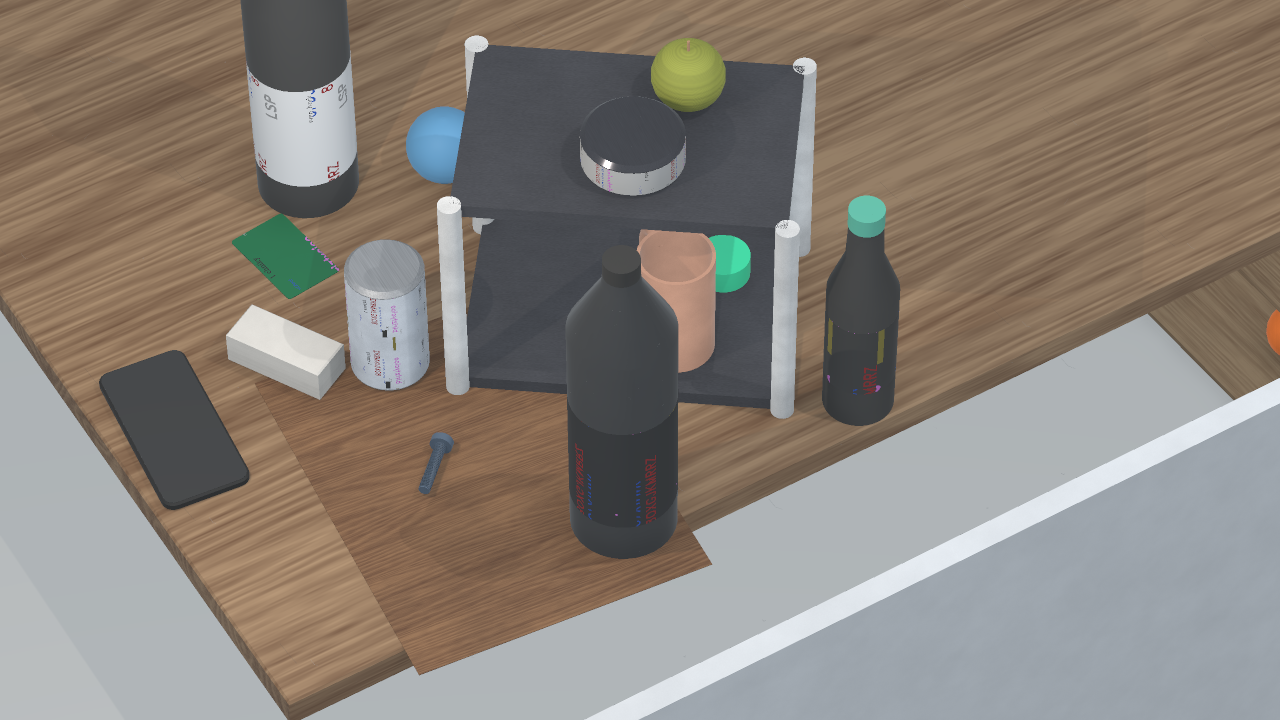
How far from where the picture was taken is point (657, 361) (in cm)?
364.5

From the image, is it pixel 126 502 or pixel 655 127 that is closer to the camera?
pixel 655 127

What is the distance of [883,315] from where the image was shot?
3809 millimetres

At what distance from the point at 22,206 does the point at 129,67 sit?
187 millimetres

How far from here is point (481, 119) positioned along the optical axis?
3.830 metres

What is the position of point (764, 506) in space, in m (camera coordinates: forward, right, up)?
(4.881, 0.129, -0.152)

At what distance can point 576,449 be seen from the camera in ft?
12.269

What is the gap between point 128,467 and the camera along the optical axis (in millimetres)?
3879

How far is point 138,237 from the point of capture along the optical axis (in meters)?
4.048

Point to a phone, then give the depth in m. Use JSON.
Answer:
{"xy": [174, 429], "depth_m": 3.895}

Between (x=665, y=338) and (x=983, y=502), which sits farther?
(x=983, y=502)

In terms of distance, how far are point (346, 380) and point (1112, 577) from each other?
0.739 meters

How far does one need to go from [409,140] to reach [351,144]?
0.054 meters

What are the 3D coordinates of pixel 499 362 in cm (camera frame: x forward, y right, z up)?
(393.5, -11.7, -0.2)

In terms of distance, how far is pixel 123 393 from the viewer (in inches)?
154.36

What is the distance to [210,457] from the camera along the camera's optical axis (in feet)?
12.712

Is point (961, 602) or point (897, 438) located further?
point (897, 438)

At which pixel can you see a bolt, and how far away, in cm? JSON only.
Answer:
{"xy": [439, 449], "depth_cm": 387.1}

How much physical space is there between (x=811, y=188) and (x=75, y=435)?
1242mm
